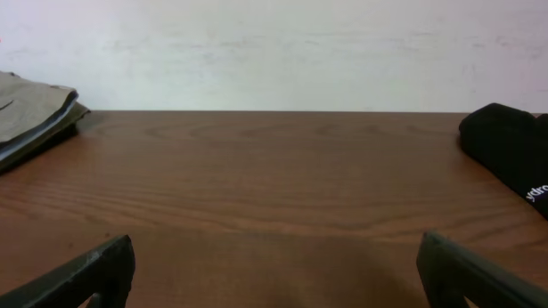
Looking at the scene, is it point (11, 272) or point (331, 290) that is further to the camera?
point (11, 272)

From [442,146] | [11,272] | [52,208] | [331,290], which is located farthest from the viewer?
[442,146]

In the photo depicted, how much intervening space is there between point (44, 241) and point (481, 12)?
28.18 inches

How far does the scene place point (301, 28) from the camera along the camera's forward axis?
51.8cm

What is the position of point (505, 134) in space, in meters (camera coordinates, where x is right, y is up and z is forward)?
(0.343, 0.028, 0.424)

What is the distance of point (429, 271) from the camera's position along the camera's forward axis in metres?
0.088

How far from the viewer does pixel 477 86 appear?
21.42 inches

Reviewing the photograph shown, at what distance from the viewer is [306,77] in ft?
1.849

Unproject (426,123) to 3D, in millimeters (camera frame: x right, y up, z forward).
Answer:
(283, 57, 535)

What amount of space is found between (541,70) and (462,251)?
64.0 centimetres

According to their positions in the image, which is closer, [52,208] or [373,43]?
[52,208]

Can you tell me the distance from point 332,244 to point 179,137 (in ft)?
1.130

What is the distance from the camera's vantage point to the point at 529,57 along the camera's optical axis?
50.9cm

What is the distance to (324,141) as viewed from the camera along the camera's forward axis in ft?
1.616

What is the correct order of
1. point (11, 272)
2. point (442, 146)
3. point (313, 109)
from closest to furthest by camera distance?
point (11, 272) → point (442, 146) → point (313, 109)

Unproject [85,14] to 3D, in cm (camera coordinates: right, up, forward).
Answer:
(-36.5, 27.0, 55.1)

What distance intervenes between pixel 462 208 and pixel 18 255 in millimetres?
502

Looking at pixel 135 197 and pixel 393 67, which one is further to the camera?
pixel 393 67

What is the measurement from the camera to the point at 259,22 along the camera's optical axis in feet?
1.705

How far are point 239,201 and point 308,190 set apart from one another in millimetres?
92

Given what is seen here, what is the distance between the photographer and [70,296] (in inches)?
2.72

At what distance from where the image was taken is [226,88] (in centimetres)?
59.1

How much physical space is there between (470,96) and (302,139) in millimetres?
345
